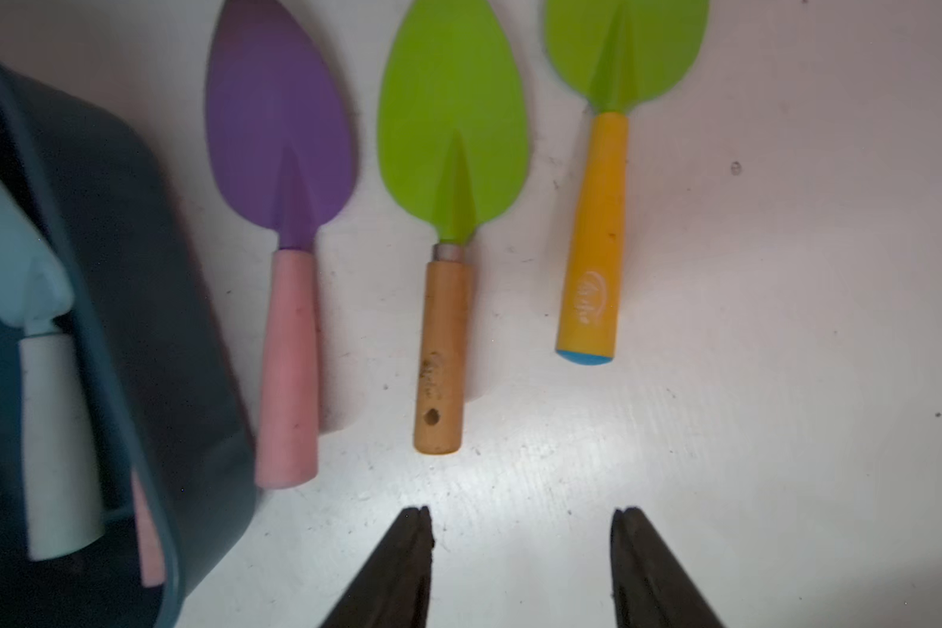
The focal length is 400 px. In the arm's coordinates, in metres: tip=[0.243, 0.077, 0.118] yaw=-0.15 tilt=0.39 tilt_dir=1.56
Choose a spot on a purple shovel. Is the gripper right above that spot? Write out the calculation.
Purple shovel: pixel (279, 132)
Going straight down, the gripper lands at: (545, 388)
Error right in the picture ≈ -0.133 m
Error up in the picture ≈ 0.122 m
Picture right, in the arm's axes = (cos(yaw), sin(yaw)) = (cos(-0.15), sin(-0.15)) = (0.989, -0.149)
Picture up, in the arm's axes = (-sin(yaw), cos(yaw)) = (0.149, 0.989)
Move = error right × picture right + error up × picture up = -0.133 × (0.989, -0.149) + 0.122 × (0.149, 0.989) = (-0.113, 0.140) m
Goal = tip + move = (0.243, 0.077) + (-0.113, 0.140) = (0.130, 0.217) m
Length of the move = √((-0.113)² + 0.140²) = 0.180 m
Lined up (within 0.02 m)? 0.180 ≥ 0.02, so no
